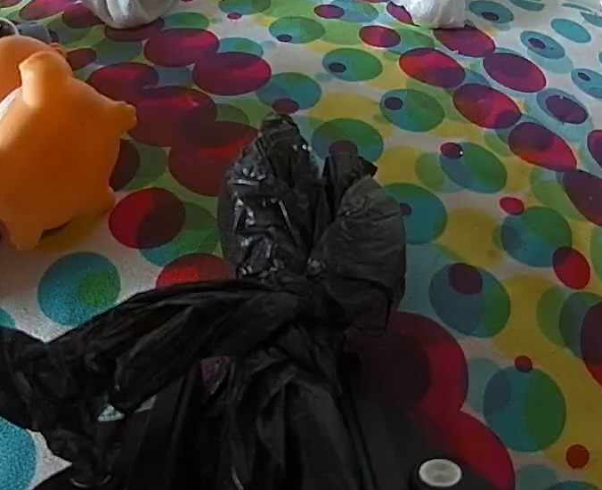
[INFO] farther one between the surface at (398, 247) and the surface at (99, 217): the surface at (99, 217)
[INFO] Euclidean distance the surface at (99, 217) to the surface at (345, 211): 8.3 cm
[INFO] nearer the camera, the surface at (194, 393) or the surface at (345, 211): the surface at (194, 393)
[INFO] closer to camera (the surface at (315, 208) vs the surface at (96, 488)): the surface at (96, 488)
[INFO] the surface at (301, 276) depth (from camera): 11.0 cm
[INFO] d(the surface at (96, 488), the surface at (398, 247)): 7.9 cm
[INFO] measured distance the surface at (301, 276) to the surface at (315, 208): 1.9 cm
